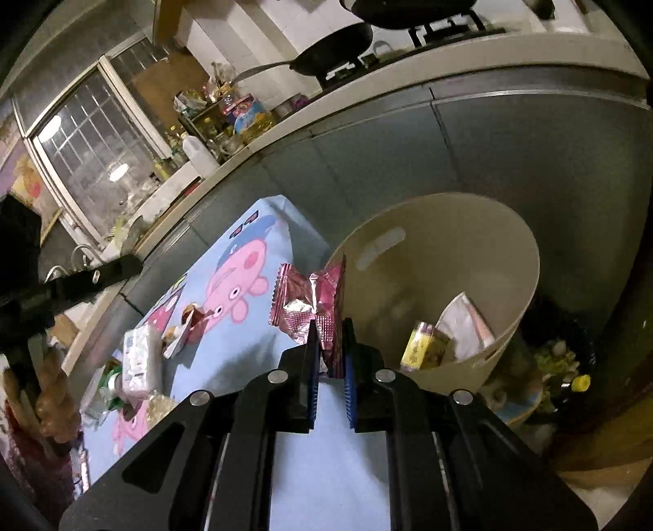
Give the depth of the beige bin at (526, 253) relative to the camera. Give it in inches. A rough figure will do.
6in.
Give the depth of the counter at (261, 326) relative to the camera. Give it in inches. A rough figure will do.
9in.
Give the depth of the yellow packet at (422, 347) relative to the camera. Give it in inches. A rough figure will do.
9in.
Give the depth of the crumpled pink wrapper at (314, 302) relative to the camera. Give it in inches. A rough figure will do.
5in.
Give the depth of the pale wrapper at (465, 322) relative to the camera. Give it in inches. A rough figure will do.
11in.
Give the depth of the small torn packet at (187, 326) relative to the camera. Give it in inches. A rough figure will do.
11in.
